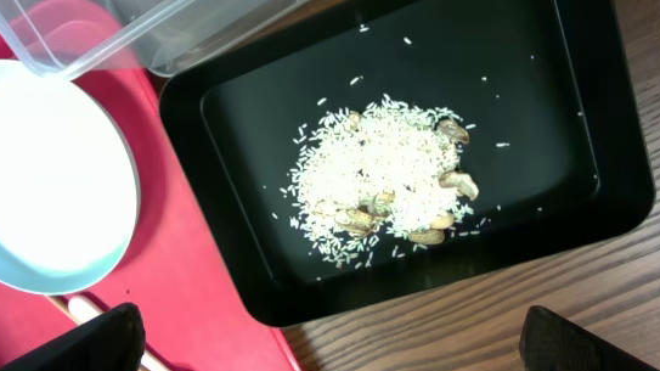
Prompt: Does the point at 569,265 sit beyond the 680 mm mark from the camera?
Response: No

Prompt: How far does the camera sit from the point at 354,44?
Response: 26.3 cm

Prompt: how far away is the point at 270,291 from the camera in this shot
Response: 30.8 cm

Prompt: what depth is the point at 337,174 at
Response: 28.4 cm

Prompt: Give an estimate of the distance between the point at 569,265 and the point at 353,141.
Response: 18.1 cm

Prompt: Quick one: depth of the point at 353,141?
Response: 27.7 cm

